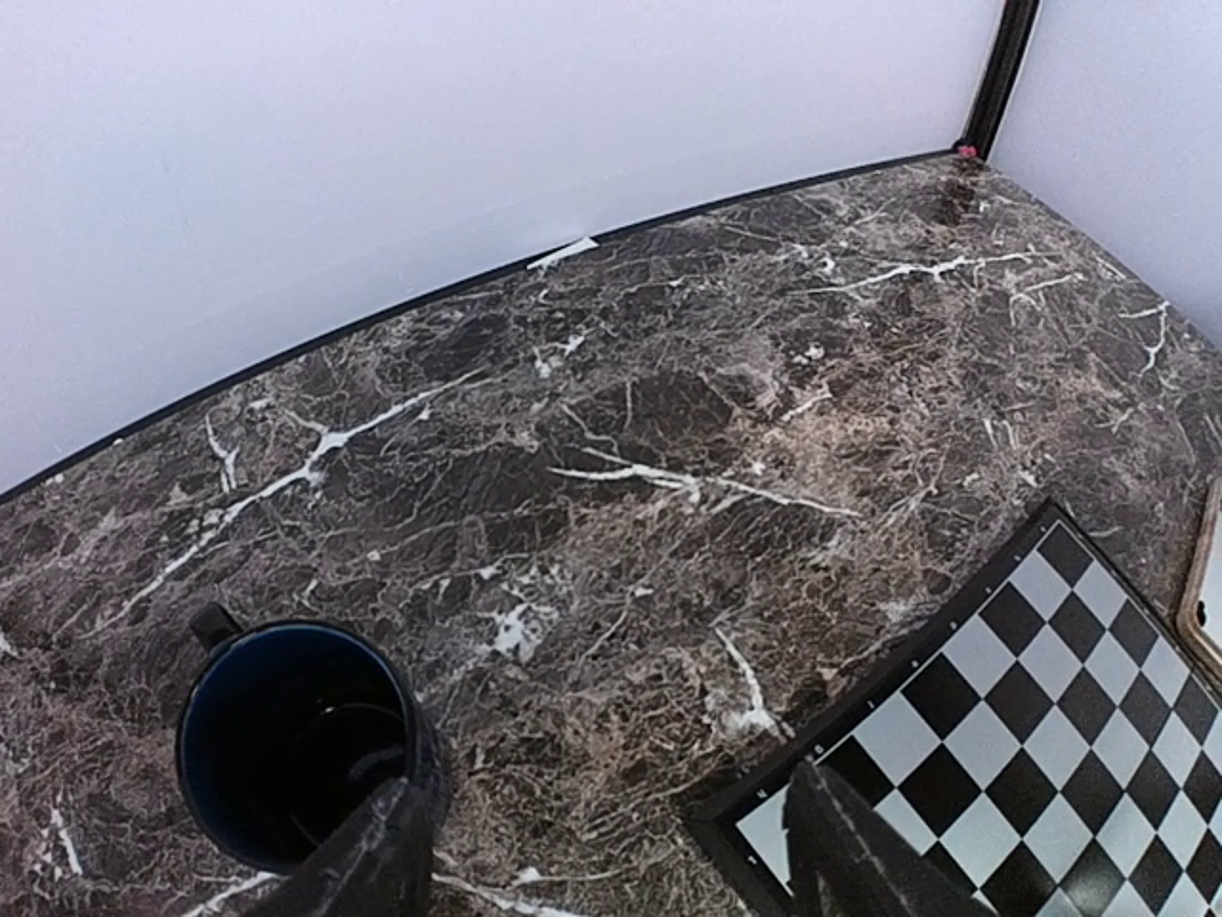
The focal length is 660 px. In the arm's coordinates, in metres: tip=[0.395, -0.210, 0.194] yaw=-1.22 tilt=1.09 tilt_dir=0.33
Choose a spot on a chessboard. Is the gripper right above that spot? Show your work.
Chessboard: at (1033, 740)
Where the gripper would land: (593, 868)
Offset right in the picture ≈ 0.207 m
Offset up in the picture ≈ 0.031 m
Picture right, in the arm's axes = (cos(yaw), sin(yaw)) = (cos(-1.22), sin(-1.22)) = (0.344, -0.939)
Picture up, in the arm's axes = (-sin(yaw), cos(yaw)) = (0.939, 0.344)
Move = offset right × picture right + offset up × picture up = 0.207 × (0.344, -0.939) + 0.031 × (0.939, 0.344) = (0.100, -0.184) m
New position = tip + move = (0.395, -0.210) + (0.100, -0.184) = (0.495, -0.394) m
Length of the move = √(0.100² + (-0.184)²) = 0.209 m
Lined up (within 0.02 m)? 0.209 ≥ 0.02, so no
